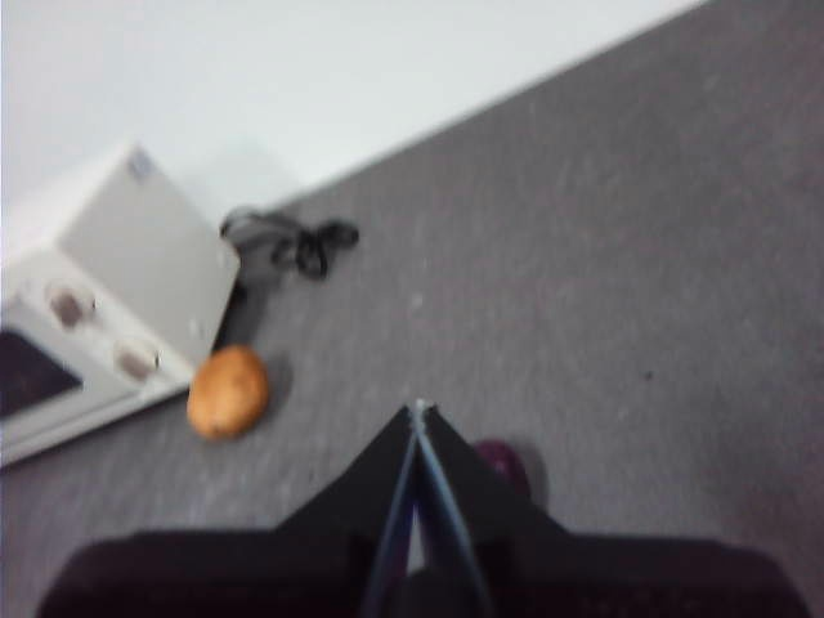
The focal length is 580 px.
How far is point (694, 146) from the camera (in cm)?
50.5
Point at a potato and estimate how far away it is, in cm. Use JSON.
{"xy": [229, 393], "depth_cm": 47.1}
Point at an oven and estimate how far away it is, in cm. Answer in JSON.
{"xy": [104, 296], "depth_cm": 47.7}
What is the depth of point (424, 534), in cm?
12.1
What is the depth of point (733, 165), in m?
0.465
